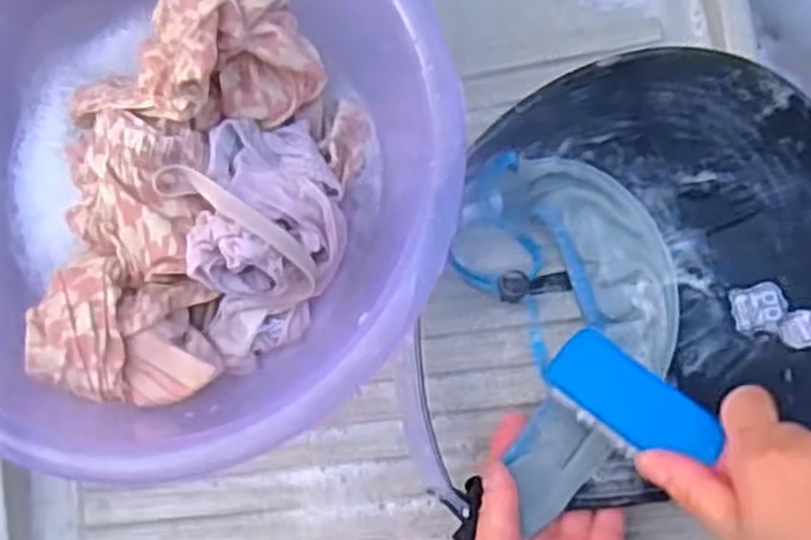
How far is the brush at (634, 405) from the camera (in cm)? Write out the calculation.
Edges: (558, 351), (714, 466)
Physical size parallel to the image plane: about 9.4 cm
Size in pixels = sqrt((714 - 558)^2 + (466 - 351)^2) = 194 px
Focal length: about 870 px
Distance from the camera = focal length * physical size / size in pixels = 870 * 9.4 / 194 = 42.2 cm
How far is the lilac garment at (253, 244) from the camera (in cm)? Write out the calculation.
Edges: (230, 119), (246, 367)
Physical size parallel to the image plane: about 13.7 cm
Size in pixels = sqrt((246 - 230)^2 + (367 - 119)^2) = 249 px
Distance from the camera = focal length * physical size / size in pixels = 870 * 13.7 / 249 = 47.9 cm
